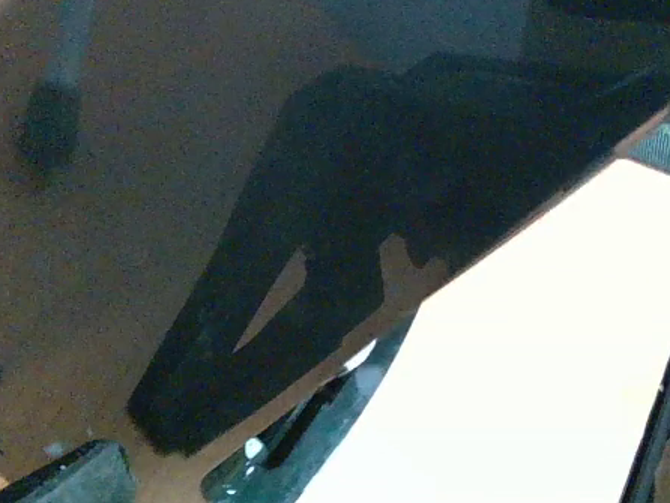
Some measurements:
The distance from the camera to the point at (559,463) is 25 centimetres.
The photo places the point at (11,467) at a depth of 14 centimetres.
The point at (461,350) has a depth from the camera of 24 centimetres.
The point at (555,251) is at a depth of 31 centimetres.
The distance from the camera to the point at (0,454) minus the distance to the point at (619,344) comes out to -18 centimetres.
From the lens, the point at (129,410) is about 12 centimetres away.
